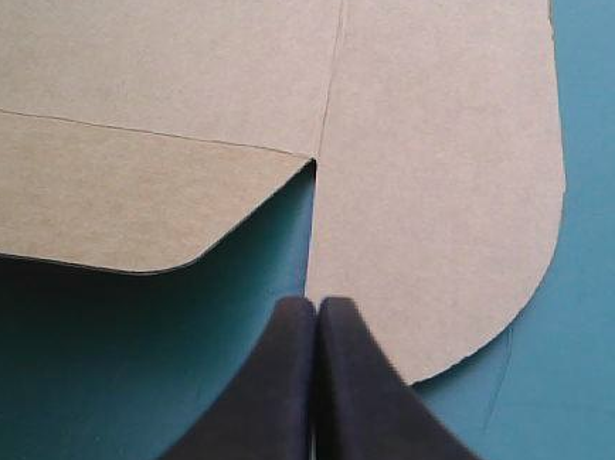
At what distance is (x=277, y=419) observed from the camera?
83mm

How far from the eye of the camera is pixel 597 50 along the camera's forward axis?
0.292 m

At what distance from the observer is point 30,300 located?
0.254 m

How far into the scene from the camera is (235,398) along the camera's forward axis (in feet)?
0.288

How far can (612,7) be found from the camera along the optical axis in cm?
30.3

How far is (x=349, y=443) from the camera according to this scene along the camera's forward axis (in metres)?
0.079

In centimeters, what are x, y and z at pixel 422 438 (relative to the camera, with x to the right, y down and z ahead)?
(1.3, 2.3, 8.0)

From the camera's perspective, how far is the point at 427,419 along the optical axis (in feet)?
0.280

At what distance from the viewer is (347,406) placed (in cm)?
8.6

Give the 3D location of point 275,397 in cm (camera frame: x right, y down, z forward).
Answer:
(-0.4, 2.0, 8.8)

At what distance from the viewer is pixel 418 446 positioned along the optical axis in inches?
3.08
